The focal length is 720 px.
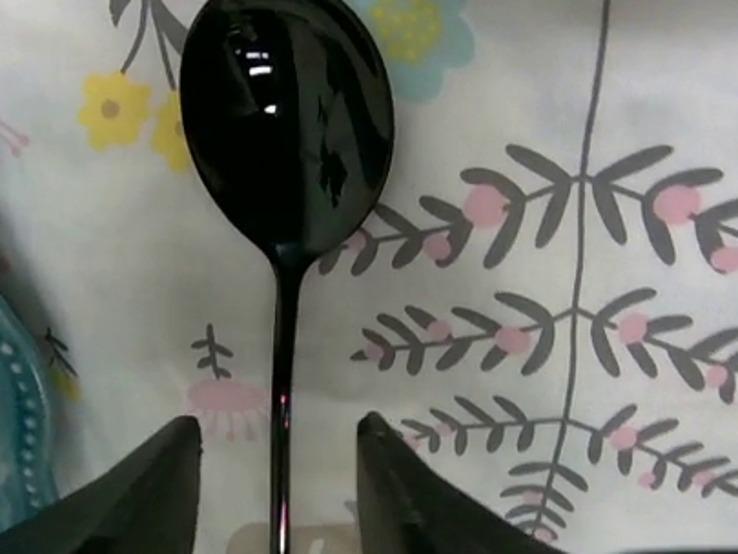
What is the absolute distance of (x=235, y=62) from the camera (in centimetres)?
12.0

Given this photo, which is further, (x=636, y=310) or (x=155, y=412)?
(x=155, y=412)

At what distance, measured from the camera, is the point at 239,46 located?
11.9 cm

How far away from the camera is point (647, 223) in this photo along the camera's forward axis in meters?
0.136

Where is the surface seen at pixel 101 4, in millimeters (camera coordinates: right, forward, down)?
(-49, 132, -50)

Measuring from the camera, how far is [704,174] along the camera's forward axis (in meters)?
0.132

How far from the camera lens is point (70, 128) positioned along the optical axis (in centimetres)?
14.2

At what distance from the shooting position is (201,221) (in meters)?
0.146

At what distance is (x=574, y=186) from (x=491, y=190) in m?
0.015

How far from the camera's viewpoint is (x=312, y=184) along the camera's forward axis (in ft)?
0.422

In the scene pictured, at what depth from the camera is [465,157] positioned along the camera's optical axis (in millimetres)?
136

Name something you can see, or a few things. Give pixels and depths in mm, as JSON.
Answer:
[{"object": "spoon", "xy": [285, 166], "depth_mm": 127}]

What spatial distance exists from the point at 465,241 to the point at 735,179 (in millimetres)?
47

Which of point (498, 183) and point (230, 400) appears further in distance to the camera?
point (230, 400)

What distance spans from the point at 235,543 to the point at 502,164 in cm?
11.4

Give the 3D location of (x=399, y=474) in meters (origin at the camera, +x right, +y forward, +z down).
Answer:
(0.004, 0.105, 0.029)

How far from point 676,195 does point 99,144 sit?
0.358 ft
